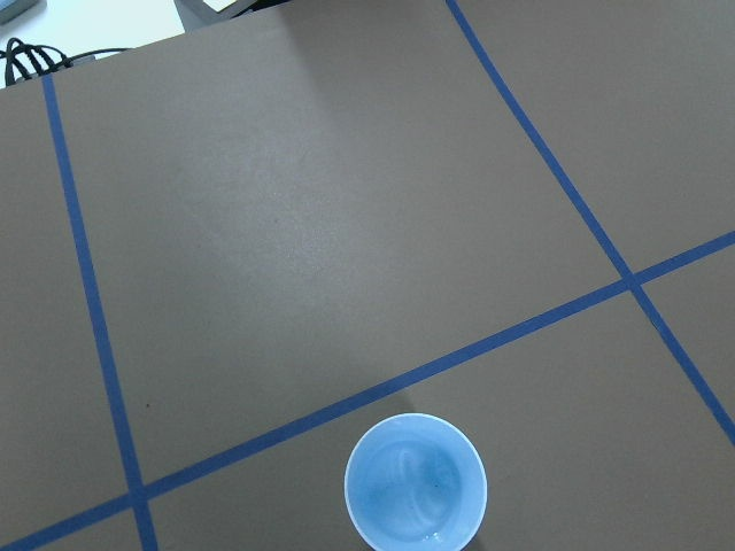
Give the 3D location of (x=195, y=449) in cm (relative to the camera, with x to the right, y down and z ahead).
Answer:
(-12.1, 12.4, 37.3)

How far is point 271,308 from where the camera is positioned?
0.41 meters

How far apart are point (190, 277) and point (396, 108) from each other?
0.24 m

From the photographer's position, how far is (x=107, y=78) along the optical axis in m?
0.51

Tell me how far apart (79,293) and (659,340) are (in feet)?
1.49

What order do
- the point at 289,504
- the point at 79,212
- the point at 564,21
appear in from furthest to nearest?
1. the point at 564,21
2. the point at 79,212
3. the point at 289,504

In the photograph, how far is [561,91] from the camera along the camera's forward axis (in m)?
0.51

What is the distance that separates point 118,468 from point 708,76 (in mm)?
620

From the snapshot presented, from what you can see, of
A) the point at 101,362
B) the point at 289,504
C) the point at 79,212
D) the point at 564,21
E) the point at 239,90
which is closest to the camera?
the point at 289,504

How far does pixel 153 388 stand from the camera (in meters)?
0.39

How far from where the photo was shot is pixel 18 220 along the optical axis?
0.45m

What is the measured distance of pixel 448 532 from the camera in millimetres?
320

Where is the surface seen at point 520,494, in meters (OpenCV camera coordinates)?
(0.105, 0.152, 0.363)

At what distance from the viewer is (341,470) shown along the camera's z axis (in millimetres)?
368

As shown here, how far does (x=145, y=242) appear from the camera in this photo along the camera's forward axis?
43.7cm

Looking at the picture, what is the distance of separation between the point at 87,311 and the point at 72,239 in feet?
0.23

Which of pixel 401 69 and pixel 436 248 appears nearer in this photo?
pixel 436 248

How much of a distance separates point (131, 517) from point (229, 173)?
27.7cm

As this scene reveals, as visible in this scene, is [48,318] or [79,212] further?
[79,212]

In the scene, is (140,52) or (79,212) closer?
(79,212)

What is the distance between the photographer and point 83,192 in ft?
1.50

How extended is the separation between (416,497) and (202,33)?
0.47 m

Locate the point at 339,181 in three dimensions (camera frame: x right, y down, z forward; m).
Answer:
(-0.025, -0.080, 0.462)
